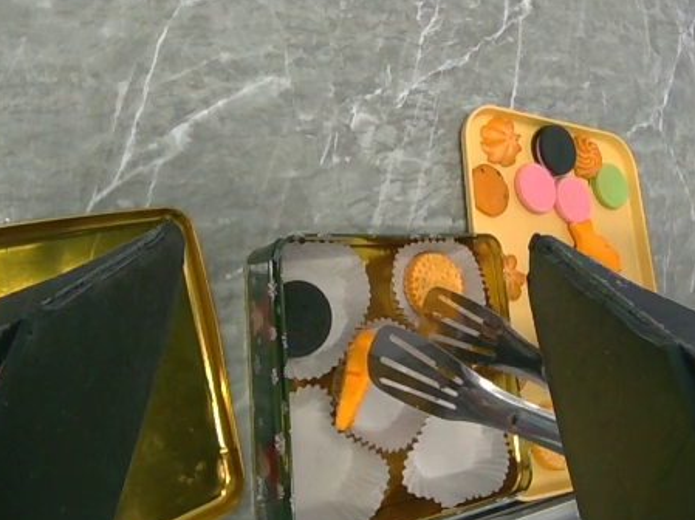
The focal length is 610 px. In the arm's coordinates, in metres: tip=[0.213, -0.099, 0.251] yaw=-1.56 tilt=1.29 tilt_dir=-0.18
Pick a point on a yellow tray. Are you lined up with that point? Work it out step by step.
Yellow tray: pixel (184, 471)
Where the gripper would land if lowered straight down: (139, 325)
Gap right in the picture ~ 0.034 m
Gap up in the picture ~ -0.077 m
Picture right, in the arm's axes = (cos(yaw), sin(yaw)) = (cos(-1.56), sin(-1.56)) = (0.011, -1.000)
Picture up, in the arm's axes = (-sin(yaw), cos(yaw)) = (1.000, 0.011)
Move = gap right * picture right + gap up * picture up = 0.034 * (0.011, -1.000) + (-0.077) * (1.000, 0.011) = (-0.077, -0.035) m
Goal = tip + move = (0.213, -0.099) + (-0.077, -0.035) = (0.136, -0.134) m
Length of the move = sqrt((-0.077)**2 + (-0.035)**2) = 0.085 m
Lined up (within 0.02 m)? 0.085 >= 0.02, so no
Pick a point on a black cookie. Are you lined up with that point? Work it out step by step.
Black cookie: pixel (305, 304)
Where the gripper would land if lowered straight down: (139, 325)
Gap right in the picture ~ 0.094 m
Gap up in the picture ~ 0.018 m
Picture right, in the arm's axes = (cos(yaw), sin(yaw)) = (cos(-1.56), sin(-1.56)) = (0.011, -1.000)
Picture up, in the arm's axes = (-sin(yaw), cos(yaw)) = (1.000, 0.011)
Move = gap right * picture right + gap up * picture up = 0.094 * (0.011, -1.000) + 0.018 * (1.000, 0.011) = (0.019, -0.094) m
Goal = tip + move = (0.213, -0.099) + (0.019, -0.094) = (0.232, -0.193) m
Length of the move = sqrt(0.019**2 + (-0.094)**2) = 0.096 m
Lined up (within 0.02 m)? 0.096 >= 0.02, so no
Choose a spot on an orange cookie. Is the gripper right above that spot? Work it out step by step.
Orange cookie: pixel (491, 192)
Where the gripper would land if lowered straight down: (139, 325)
Gap right in the picture ~ 0.259 m
Gap up in the picture ~ 0.123 m
Picture right, in the arm's axes = (cos(yaw), sin(yaw)) = (cos(-1.56), sin(-1.56)) = (0.011, -1.000)
Picture up, in the arm's axes = (-sin(yaw), cos(yaw)) = (1.000, 0.011)
Move = gap right * picture right + gap up * picture up = 0.259 * (0.011, -1.000) + 0.123 * (1.000, 0.011) = (0.126, -0.258) m
Goal = tip + move = (0.213, -0.099) + (0.126, -0.258) = (0.339, -0.357) m
Length of the move = sqrt(0.126**2 + (-0.258)**2) = 0.287 m
Lined up (within 0.02 m)? 0.287 >= 0.02, so no
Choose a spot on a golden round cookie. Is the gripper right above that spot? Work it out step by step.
Golden round cookie: pixel (429, 270)
Where the gripper would land if lowered straight down: (139, 325)
Gap right in the picture ~ 0.189 m
Gap up in the picture ~ 0.049 m
Picture right, in the arm's axes = (cos(yaw), sin(yaw)) = (cos(-1.56), sin(-1.56)) = (0.011, -1.000)
Picture up, in the arm's axes = (-sin(yaw), cos(yaw)) = (1.000, 0.011)
Move = gap right * picture right + gap up * picture up = 0.189 * (0.011, -1.000) + 0.049 * (1.000, 0.011) = (0.051, -0.188) m
Goal = tip + move = (0.213, -0.099) + (0.051, -0.188) = (0.264, -0.287) m
Length of the move = sqrt(0.051**2 + (-0.188)**2) = 0.195 m
Lined up (within 0.02 m)? 0.195 >= 0.02, so no
